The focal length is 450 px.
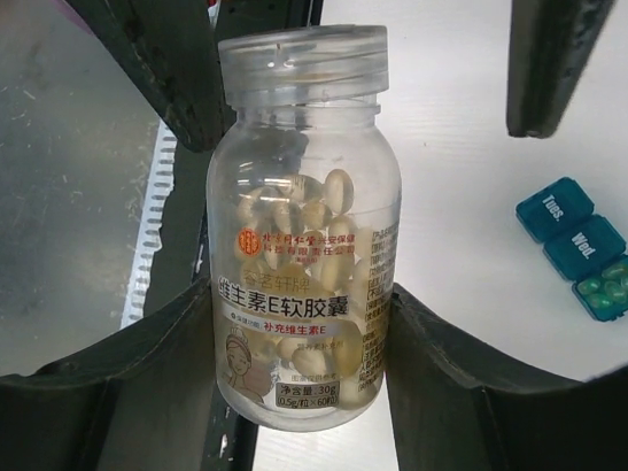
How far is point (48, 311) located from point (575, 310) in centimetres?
44.4

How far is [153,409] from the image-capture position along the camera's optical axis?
85 millimetres

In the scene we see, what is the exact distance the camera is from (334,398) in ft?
0.371

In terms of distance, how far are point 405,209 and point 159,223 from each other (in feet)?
0.712

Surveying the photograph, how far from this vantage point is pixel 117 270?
1.332 feet

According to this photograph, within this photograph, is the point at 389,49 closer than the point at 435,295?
No

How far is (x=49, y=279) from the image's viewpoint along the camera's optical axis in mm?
430

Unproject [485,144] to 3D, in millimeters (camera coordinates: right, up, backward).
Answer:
(123, 66, -324)

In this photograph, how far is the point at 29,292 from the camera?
0.436 m

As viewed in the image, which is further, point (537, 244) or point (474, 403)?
point (537, 244)

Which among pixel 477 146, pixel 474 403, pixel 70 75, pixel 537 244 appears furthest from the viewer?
pixel 70 75

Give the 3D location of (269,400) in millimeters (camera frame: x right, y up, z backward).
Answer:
(-11, -41, -112)

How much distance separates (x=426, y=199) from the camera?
1.085ft

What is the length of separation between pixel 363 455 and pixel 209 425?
0.124 meters

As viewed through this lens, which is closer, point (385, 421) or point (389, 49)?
point (385, 421)

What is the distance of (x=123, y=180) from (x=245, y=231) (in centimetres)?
36.2

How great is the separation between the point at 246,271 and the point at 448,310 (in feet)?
0.781

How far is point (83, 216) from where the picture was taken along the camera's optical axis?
430 millimetres

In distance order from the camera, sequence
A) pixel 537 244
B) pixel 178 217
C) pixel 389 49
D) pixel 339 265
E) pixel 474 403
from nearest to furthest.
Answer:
pixel 474 403
pixel 339 265
pixel 537 244
pixel 389 49
pixel 178 217

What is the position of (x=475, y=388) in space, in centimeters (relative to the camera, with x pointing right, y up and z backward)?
(2.2, -2.1, -6.2)

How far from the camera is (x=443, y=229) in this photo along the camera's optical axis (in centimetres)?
32.3

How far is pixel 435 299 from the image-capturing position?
12.46 inches

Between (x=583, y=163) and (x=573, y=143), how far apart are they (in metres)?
0.016
